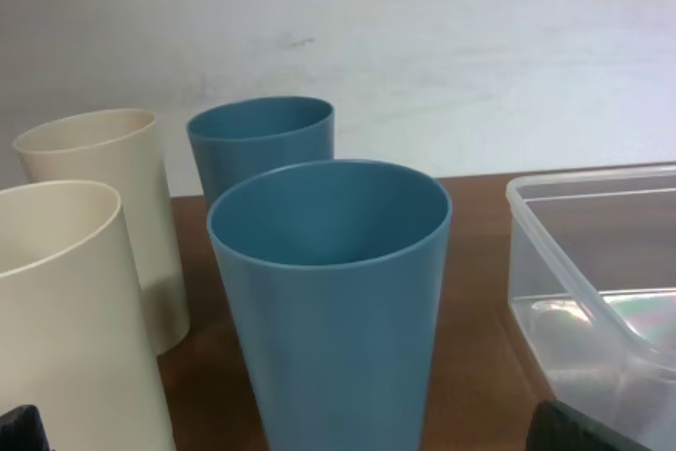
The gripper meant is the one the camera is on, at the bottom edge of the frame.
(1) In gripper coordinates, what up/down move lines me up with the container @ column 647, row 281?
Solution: 11.3 cm down
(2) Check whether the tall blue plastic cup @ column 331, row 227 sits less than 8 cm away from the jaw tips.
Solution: no
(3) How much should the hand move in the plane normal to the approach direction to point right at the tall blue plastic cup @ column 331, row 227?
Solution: 1.8 cm right and 2.3 cm down
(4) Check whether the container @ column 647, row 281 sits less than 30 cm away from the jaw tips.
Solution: no
